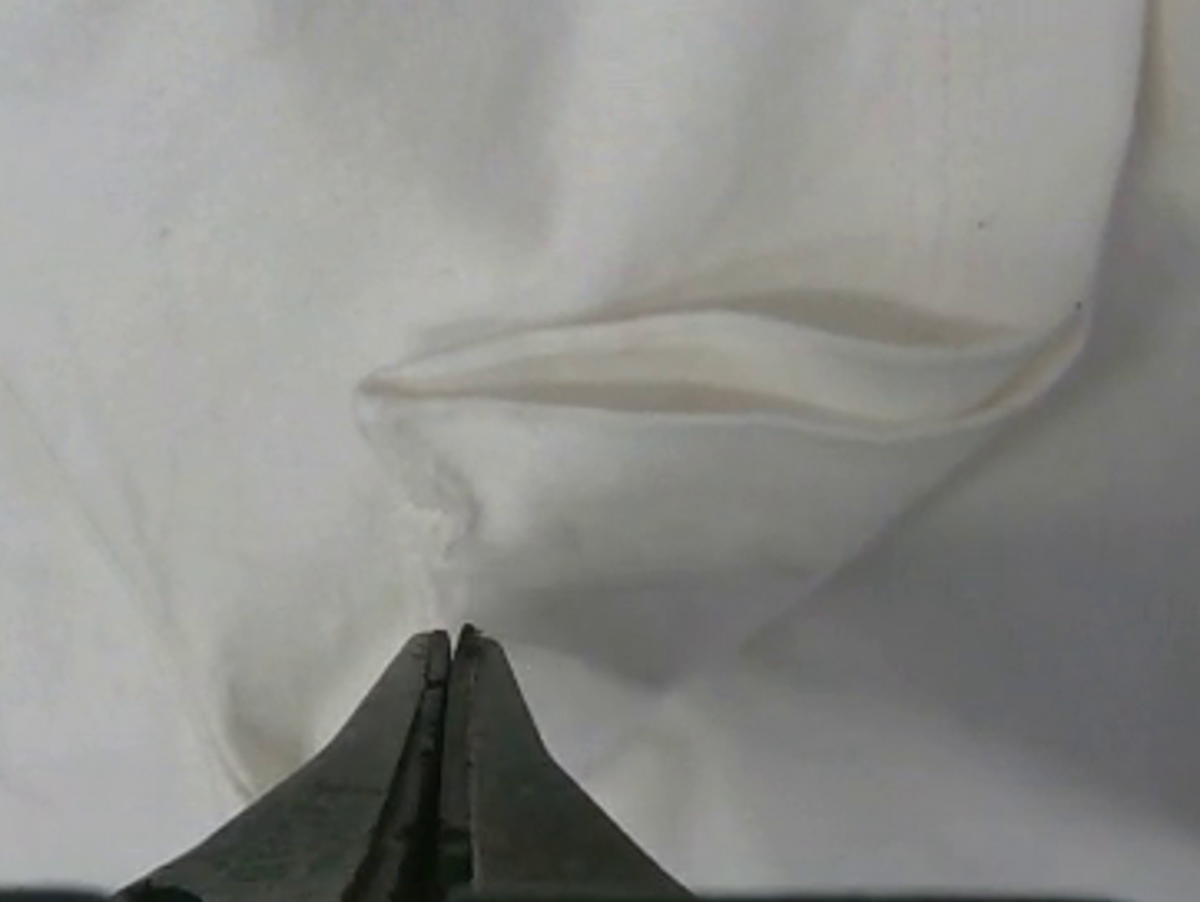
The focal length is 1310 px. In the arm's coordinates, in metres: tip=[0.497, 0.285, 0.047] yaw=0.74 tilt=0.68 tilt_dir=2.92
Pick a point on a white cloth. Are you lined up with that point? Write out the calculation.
White cloth: pixel (263, 197)
Spot straight below the gripper: (495, 632)
Gap right in the picture ≈ -0.028 m
Gap up in the picture ≈ 0.051 m
Picture right, in the arm's axes = (cos(yaw), sin(yaw)) = (cos(0.74), sin(0.74)) = (0.738, 0.674)
Picture up, in the arm's axes = (-sin(yaw), cos(yaw)) = (-0.674, 0.738)
Move = gap right · picture right + gap up · picture up = -0.028 · (0.738, 0.674) + 0.051 · (-0.674, 0.738) = (-0.055, 0.019) m
Goal = tip + move = (0.497, 0.285) + (-0.055, 0.019) = (0.442, 0.304) m
Length of the move = √((-0.055)² + 0.019²) = 0.058 m
Lined up (within 0.02 m)? 0.058 ≥ 0.02, so no
